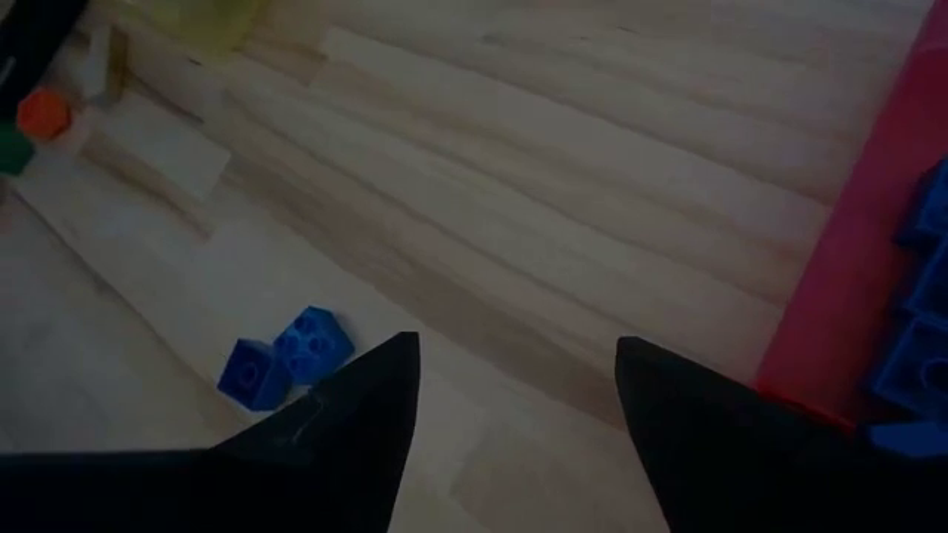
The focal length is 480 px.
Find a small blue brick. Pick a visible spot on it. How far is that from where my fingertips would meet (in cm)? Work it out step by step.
Where the fingertips would meet: at (524, 350), depth ≈ 10.9 cm
Small blue brick: at (255, 382), depth ≈ 26.9 cm
Forward = object depth - fingertip depth = 26.9 - 10.9 = 16.0 cm
Right of the fingertips ≈ -13.6 cm
Down from the fingertips ≈ 4.6 cm
Distance = sqrt(forward^2 + right^2 + down^2) = sqrt(16.0^2 + (-13.6)^2 + 4.6^2) = 21.5 cm
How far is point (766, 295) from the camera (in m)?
0.211
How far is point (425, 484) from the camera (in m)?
0.243
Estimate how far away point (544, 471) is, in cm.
22.5
